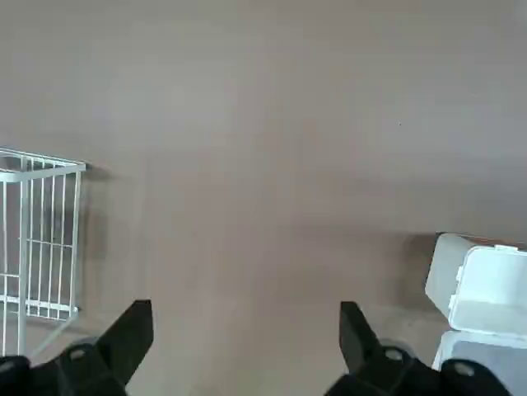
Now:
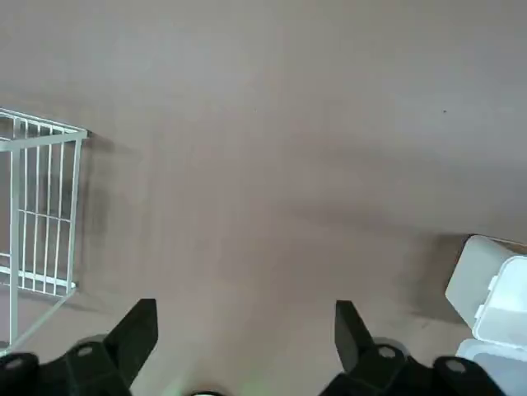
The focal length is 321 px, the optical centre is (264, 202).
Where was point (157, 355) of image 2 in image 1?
[158, 374]
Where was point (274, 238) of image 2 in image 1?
[261, 250]
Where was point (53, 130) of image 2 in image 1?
[55, 165]
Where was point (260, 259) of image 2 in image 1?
[249, 271]
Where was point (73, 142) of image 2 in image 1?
[74, 174]
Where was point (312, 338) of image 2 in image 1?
[305, 345]
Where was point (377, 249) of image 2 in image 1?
[357, 253]
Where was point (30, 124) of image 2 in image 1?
[35, 161]
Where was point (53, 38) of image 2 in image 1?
[56, 86]
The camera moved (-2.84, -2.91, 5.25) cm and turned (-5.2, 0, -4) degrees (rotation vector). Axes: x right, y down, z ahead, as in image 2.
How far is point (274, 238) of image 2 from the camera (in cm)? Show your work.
In image 1: (261, 250)
Lens distortion: small
Without the rotation = (261, 250) rotated by (5.2, 0, 4) degrees = (259, 220)
Parallax in y = 220 - 238 = -18 px
Pixels from centre = 220 - 202 = 18 px
Depth = (focal length * move down - pixels from centre * move ahead) / parallax = (321 * (-2.91) - 18 * 5.25) / (-18) = (-934.11 - 94.5) / (-18) = -1028.61 / (-18) = 57.1 cm
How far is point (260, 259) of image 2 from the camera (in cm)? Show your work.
In image 1: (249, 271)
Lens distortion: small
Without the rotation = (249, 271) rotated by (5.2, 0, 4) degrees = (246, 240)
Parallax in y = 240 - 259 = -19 px
Pixels from centre = 240 - 202 = 38 px
Depth = (focal length * move down - pixels from centre * move ahead) / parallax = (321 * (-2.91) - 38 * 5.25) / (-19) = (-934.11 - 199.5) / (-19) = -1133.61 / (-19) = 59.7 cm
